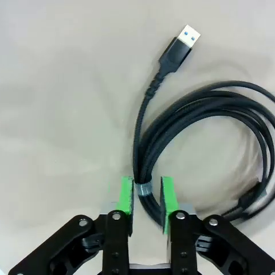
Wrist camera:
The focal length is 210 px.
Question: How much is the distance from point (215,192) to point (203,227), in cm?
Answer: About 9.7 centimetres.

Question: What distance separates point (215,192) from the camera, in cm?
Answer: Close to 18.4 centimetres.

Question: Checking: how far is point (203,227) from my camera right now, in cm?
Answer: About 9.5 centimetres.

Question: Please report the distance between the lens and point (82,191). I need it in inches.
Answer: Close to 6.9 inches.

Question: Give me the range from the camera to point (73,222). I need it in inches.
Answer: That's 3.8 inches.

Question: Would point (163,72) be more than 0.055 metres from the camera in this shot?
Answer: yep

